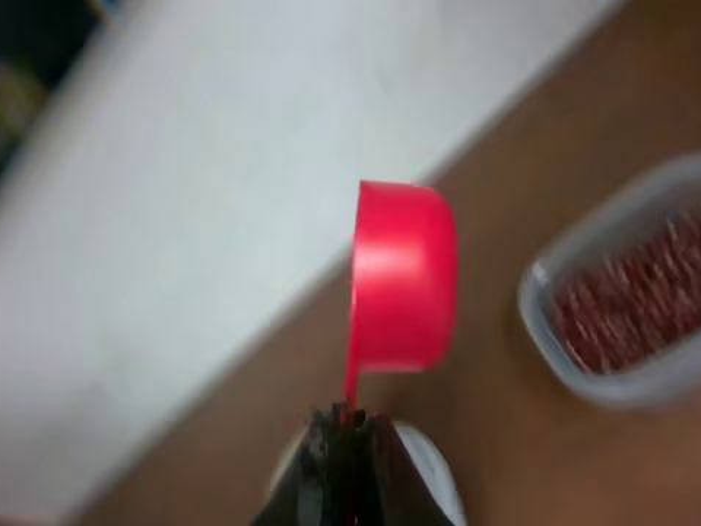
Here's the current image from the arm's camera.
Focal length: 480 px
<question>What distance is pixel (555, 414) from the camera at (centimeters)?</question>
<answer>Somewhere near 35.1 cm.</answer>
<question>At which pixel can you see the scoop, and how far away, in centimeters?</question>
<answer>(399, 278), 9.7 cm</answer>
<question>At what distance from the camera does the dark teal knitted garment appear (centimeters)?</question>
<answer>I don't see any dark teal knitted garment in this image.</answer>
